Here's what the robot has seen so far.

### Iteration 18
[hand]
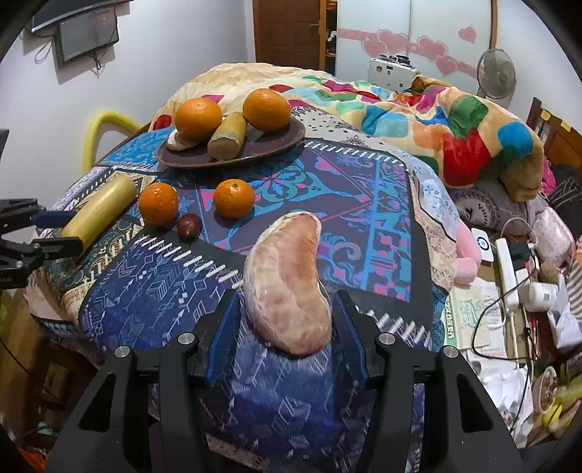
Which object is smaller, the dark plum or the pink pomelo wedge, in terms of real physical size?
The dark plum
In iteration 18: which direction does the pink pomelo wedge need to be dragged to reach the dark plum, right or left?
Left

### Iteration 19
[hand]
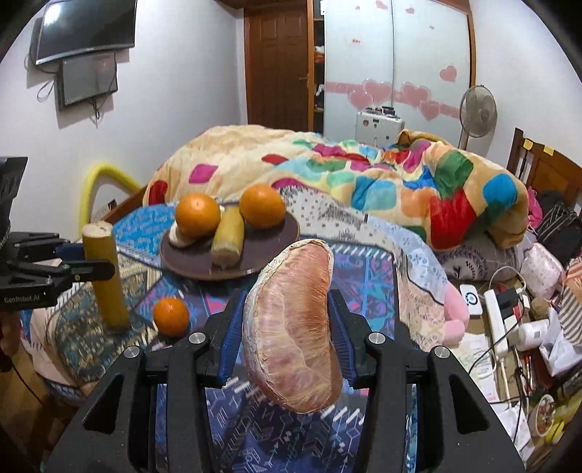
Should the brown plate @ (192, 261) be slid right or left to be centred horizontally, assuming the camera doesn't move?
Right

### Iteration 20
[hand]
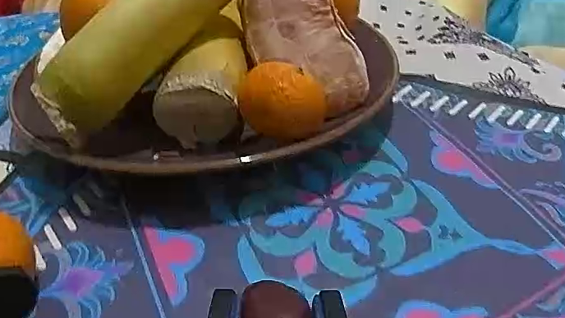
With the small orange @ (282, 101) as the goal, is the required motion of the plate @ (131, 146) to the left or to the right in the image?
Right
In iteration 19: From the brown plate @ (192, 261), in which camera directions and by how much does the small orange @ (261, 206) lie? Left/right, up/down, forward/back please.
3.3 in to the right, 2.8 in up, 1.0 in forward
